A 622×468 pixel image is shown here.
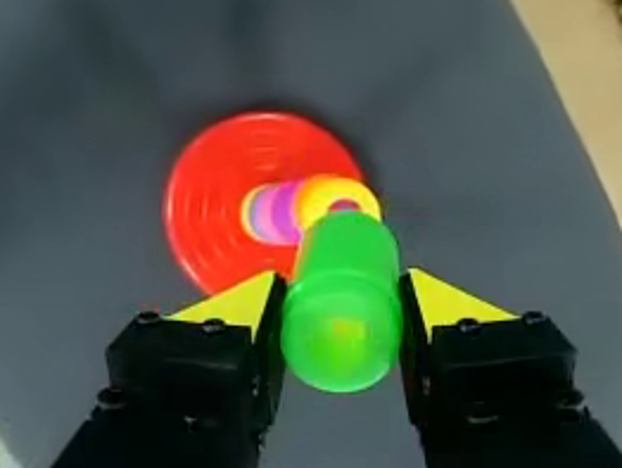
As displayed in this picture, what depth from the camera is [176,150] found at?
416 mm

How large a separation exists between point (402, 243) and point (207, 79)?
0.746ft

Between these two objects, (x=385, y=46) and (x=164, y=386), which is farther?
(x=385, y=46)

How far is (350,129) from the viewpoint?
0.44m

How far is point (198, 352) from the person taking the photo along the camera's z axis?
3.29 inches

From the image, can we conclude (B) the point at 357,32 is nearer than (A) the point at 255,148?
No

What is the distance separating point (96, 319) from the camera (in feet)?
1.34

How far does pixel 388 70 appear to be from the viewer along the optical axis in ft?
1.47

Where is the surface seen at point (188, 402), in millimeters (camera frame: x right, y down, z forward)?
(-19, 28, 75)

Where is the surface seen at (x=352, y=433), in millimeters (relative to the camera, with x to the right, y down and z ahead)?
(34, 194, 455)

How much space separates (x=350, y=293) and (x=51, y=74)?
1.311ft

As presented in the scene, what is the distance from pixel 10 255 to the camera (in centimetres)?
39.3

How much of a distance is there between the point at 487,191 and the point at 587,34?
4.109ft

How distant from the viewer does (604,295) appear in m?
0.50

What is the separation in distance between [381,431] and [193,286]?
0.726 ft

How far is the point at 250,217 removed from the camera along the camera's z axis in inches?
14.96

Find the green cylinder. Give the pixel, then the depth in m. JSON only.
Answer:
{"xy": [340, 329], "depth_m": 0.103}

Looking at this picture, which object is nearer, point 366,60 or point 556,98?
point 366,60
